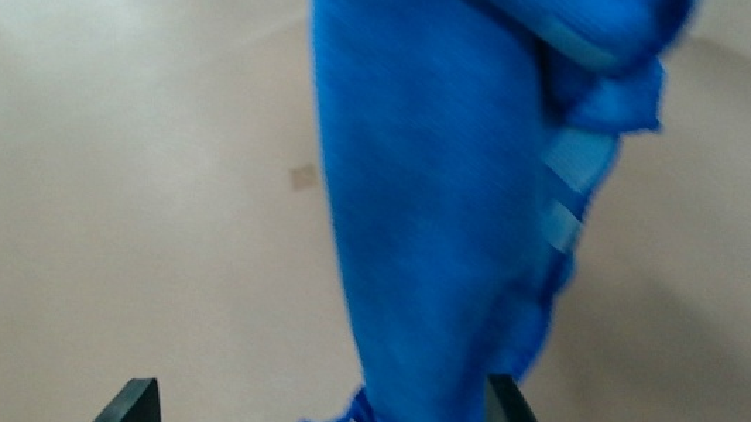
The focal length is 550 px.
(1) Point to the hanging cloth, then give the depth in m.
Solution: (467,161), 0.16 meters
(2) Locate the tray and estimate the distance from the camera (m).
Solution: not in view
